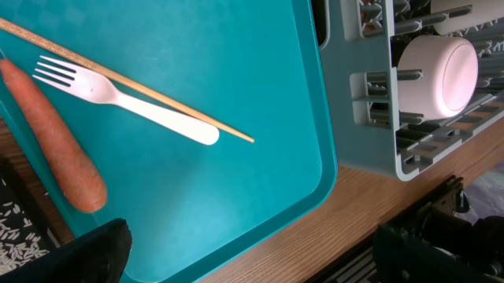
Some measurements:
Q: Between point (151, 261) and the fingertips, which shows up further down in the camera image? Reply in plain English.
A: In the camera image, point (151, 261) appears further down.
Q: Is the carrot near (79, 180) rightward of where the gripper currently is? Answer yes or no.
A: no
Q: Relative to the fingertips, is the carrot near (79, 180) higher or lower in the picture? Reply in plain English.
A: In the picture, the carrot near (79, 180) appears higher than the fingertips.
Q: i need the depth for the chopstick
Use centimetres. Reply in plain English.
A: Roughly 18.6 cm from the viewpoint.
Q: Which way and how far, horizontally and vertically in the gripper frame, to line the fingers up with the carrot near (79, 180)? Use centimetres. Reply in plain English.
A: The sideways and vertical offset from the gripper's axis to the carrot near (79, 180) is 13.9 cm to the left and 4.6 cm down.
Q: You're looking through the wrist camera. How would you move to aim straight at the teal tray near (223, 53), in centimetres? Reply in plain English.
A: Move the gripper 3.1 cm to the left and 3.8 cm up.
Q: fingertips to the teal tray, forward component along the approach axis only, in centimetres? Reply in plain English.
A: 20.9 cm forward.
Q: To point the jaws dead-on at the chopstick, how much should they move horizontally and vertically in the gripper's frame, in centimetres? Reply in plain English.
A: You'd go 17.5 cm to the left and 6.5 cm up.
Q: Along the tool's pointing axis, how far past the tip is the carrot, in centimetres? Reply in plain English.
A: That'd be 9.9 cm.
